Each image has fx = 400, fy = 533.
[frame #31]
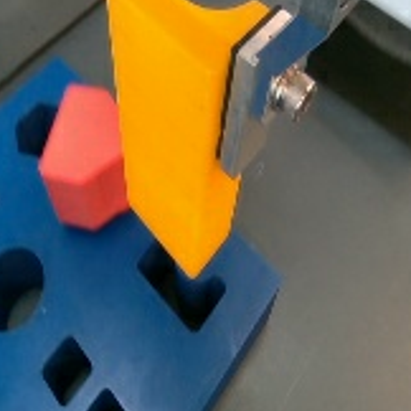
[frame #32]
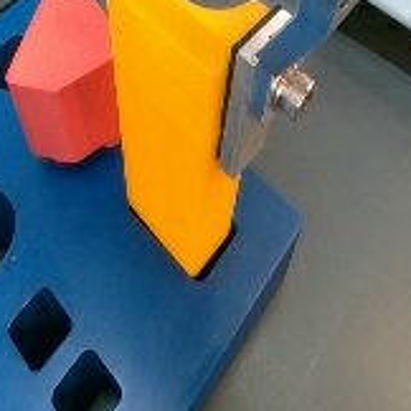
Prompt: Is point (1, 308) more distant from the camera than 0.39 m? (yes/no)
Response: no

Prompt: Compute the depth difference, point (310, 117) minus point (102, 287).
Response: about 0.118 m

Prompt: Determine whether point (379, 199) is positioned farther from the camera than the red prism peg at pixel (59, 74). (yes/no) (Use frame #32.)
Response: yes

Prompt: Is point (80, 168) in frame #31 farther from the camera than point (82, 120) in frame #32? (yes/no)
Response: yes

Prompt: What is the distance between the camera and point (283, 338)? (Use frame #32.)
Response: about 0.233 m

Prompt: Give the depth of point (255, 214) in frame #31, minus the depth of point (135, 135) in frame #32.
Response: 0.175 m

